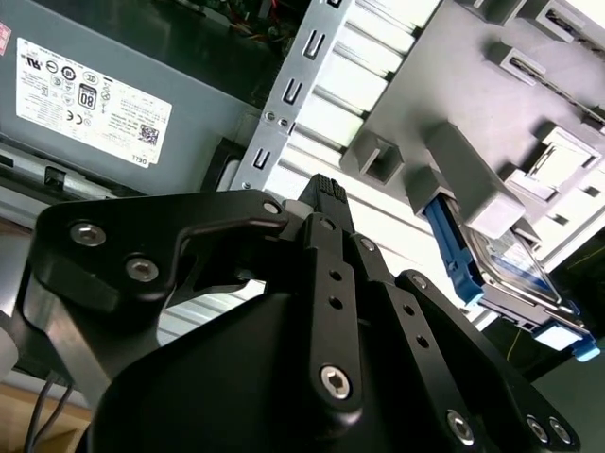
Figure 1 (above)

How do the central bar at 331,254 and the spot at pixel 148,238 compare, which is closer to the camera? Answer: The spot at pixel 148,238.
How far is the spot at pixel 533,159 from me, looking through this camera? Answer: About 35.5 cm.
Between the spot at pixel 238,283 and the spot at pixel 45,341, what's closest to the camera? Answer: The spot at pixel 45,341.
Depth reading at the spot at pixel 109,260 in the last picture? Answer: About 7.0 cm.
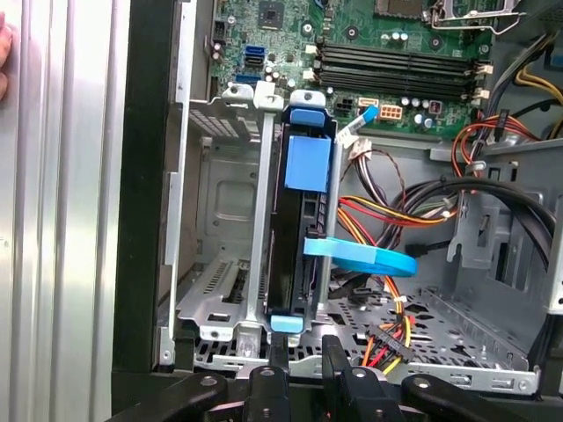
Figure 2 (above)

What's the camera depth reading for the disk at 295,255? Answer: About 18.1 cm.
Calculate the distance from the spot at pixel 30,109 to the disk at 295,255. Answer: About 30.2 cm.
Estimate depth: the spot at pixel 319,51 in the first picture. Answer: About 16.0 cm.
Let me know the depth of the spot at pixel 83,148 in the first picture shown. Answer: About 20.8 cm.
